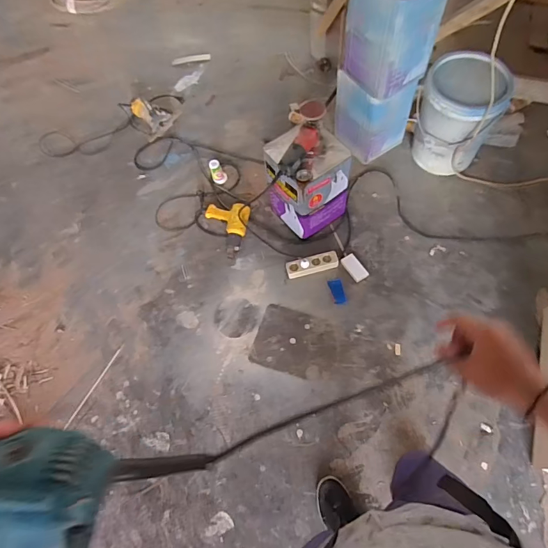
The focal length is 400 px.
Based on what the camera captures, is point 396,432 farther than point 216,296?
No

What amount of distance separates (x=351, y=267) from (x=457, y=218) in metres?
0.497

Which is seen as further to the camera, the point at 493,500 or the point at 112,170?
the point at 112,170

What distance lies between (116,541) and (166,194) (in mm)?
1311

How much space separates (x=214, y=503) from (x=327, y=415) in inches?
17.57

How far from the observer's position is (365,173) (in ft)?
5.797

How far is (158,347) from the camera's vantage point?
4.947ft

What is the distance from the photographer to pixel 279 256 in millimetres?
1607

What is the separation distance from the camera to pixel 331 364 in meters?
1.390

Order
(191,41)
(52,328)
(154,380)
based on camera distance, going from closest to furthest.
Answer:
1. (154,380)
2. (52,328)
3. (191,41)

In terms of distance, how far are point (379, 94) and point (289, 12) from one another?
47.50 inches

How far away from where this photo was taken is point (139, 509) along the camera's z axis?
126.0 centimetres

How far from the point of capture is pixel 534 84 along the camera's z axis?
5.684 ft

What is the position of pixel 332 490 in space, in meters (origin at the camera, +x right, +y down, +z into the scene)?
(0.179, 0.656, 1.181)

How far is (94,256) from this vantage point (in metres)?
1.723

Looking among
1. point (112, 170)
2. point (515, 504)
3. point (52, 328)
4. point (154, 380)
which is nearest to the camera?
point (515, 504)

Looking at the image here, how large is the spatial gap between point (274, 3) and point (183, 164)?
4.032ft

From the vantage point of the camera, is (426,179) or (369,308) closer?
(369,308)

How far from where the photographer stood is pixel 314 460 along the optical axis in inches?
49.93

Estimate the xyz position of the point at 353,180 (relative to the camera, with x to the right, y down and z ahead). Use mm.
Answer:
(355, -409, 1773)

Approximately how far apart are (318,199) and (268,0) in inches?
62.76

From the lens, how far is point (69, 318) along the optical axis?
1.615 meters

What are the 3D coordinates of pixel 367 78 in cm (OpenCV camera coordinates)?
(34.4, -70.5, 147.4)
